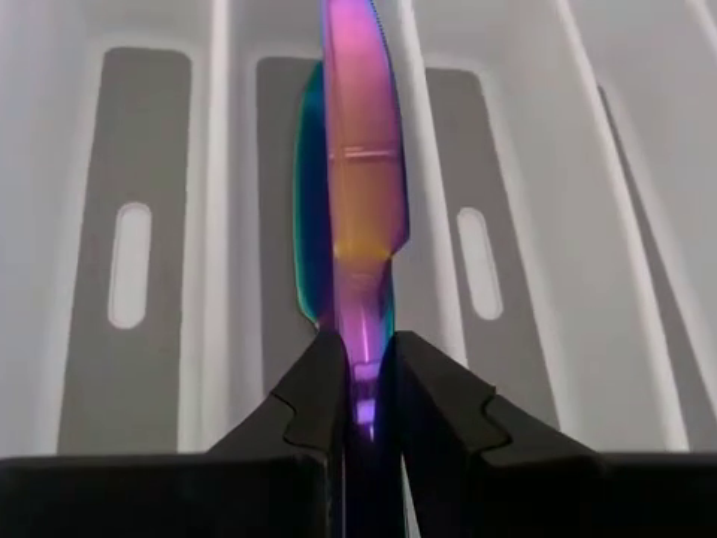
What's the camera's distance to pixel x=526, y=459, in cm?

roughly 5.8 centimeters

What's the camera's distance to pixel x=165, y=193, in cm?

roughly 17.0 centimeters

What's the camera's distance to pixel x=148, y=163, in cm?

roughly 17.2 centimeters

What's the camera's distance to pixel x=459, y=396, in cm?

roughly 7.5 centimeters

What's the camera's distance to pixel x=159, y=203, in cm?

roughly 16.8 centimeters

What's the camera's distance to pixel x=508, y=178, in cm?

roughly 20.8 centimeters

